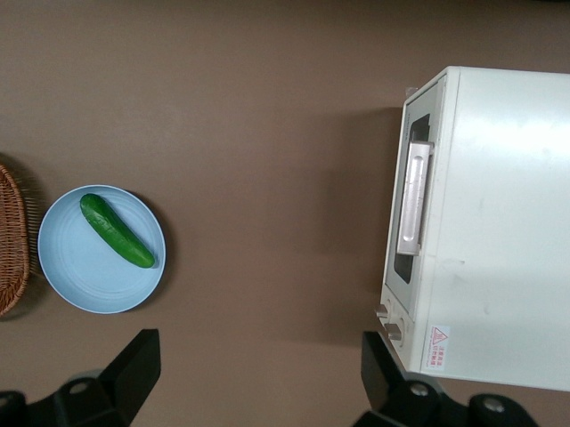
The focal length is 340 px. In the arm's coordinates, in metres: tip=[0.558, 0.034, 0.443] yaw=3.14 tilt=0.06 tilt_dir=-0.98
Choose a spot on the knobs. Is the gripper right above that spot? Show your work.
Knobs: pixel (393, 334)
Spot straight below the gripper: (294, 225)
Gap right in the image: about 0.131 m
Gap up in the image: about -0.129 m
Image right, in the arm's axes = (cos(yaw), sin(yaw)) = (cos(3.14), sin(3.14)) = (-1.000, 0.002)
Image up, in the arm's axes = (-sin(yaw), cos(yaw)) = (-0.002, -1.000)
Move = gap right * image right + gap up * image up = 0.131 * (-1.000, 0.002) + (-0.129) * (-0.002, -1.000) = (-0.131, 0.129) m
New position = tip + move = (0.558, 0.034) + (-0.131, 0.129) = (0.427, 0.163) m
Distance to move = sqrt((-0.131)^2 + 0.129^2) = 0.184 m
Lined up (within 0.02 m)? 0.184 >= 0.02, so no
